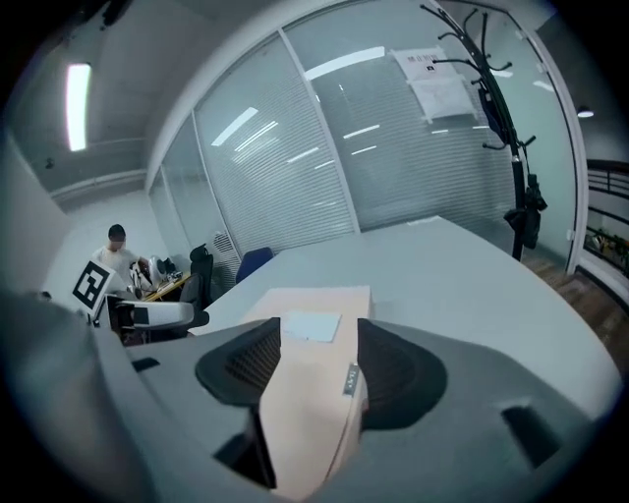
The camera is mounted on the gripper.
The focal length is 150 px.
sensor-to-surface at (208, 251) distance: 144.2 cm
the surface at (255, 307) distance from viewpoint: 29.0 cm
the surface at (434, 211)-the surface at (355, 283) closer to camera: the surface at (355, 283)
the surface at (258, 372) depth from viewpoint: 7.5 cm
